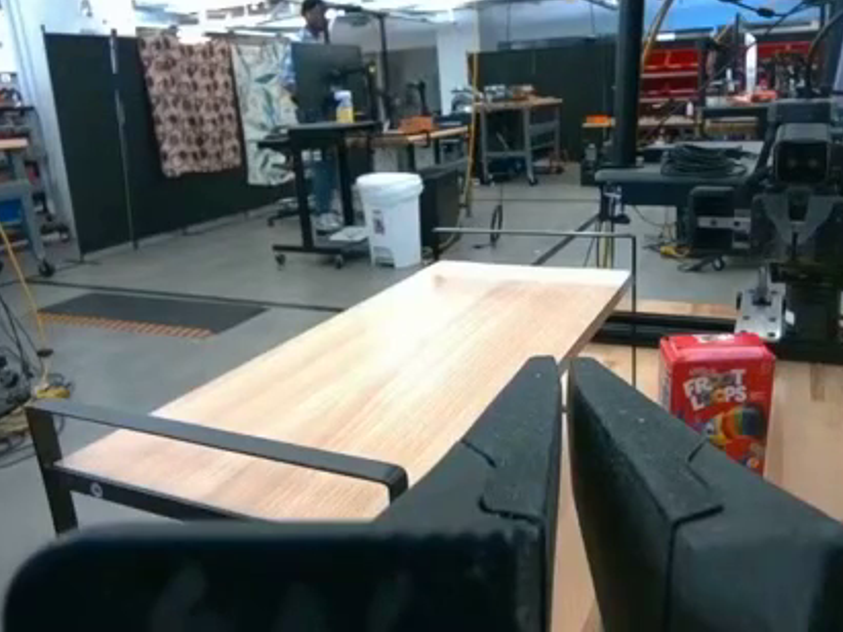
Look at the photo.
Identify whether the end effector should move up or down in the wrist image to point at the black frame rail seen at column 66, row 481.
down
How far are the gripper fingertips from the red cereal box seen at column 716, row 366 in millimetres?
about 381 millimeters
gripper has to go left to reach the black frame rail seen at column 66, row 481? (yes/no)
yes
